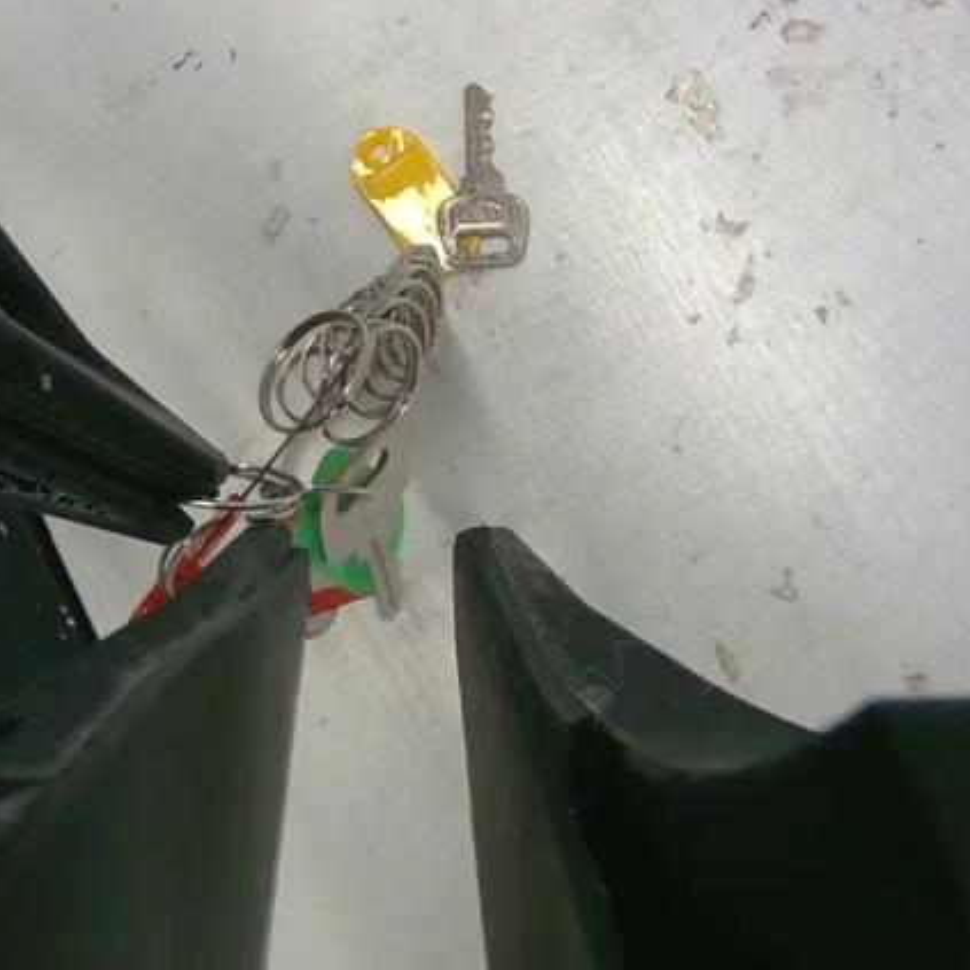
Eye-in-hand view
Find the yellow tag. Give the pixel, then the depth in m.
(407, 180), 0.285 meters
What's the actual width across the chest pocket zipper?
chest pocket zipper not visible
